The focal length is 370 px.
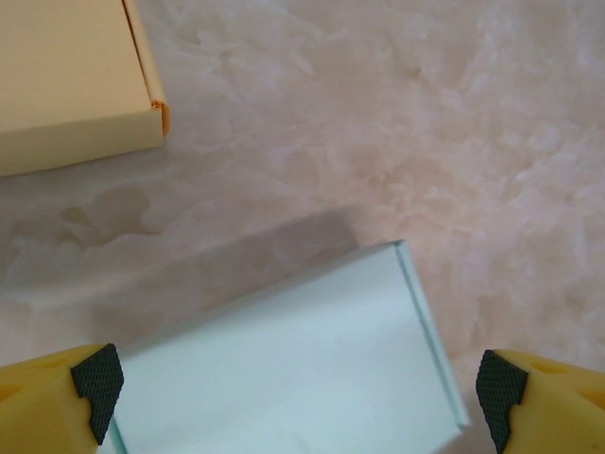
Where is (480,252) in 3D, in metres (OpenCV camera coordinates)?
(0.130, 0.015, 0.261)

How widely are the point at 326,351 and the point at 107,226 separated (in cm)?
12.1

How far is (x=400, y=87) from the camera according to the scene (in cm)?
25.6

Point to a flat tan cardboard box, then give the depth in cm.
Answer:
(66,85), 14.4 cm

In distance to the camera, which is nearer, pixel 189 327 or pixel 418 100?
pixel 189 327

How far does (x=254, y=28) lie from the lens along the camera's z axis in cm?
22.3

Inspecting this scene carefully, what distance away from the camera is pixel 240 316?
0.512 feet

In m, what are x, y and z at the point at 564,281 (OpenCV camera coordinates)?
(0.209, 0.040, 0.286)

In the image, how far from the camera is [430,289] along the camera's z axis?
0.242 metres

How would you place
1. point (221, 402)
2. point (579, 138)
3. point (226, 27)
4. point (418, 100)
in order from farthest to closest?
point (579, 138)
point (418, 100)
point (226, 27)
point (221, 402)

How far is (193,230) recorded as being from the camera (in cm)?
19.5

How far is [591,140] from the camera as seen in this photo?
32.2cm

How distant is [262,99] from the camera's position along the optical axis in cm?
21.9

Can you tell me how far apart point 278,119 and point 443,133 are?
0.406 ft

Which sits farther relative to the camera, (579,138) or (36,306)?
(579,138)

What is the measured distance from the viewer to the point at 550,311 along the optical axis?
0.908ft

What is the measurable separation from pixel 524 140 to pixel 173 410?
30.7 centimetres

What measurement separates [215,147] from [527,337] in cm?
25.2
